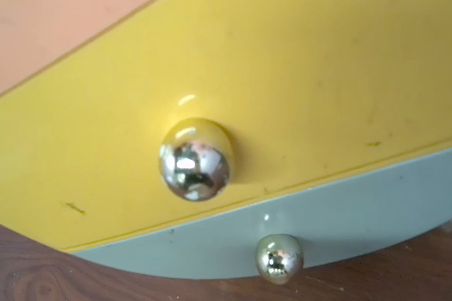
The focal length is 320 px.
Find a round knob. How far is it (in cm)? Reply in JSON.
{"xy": [194, 153], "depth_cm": 6.9}
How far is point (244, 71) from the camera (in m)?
0.063
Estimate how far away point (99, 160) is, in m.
0.084
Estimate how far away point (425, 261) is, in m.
0.175
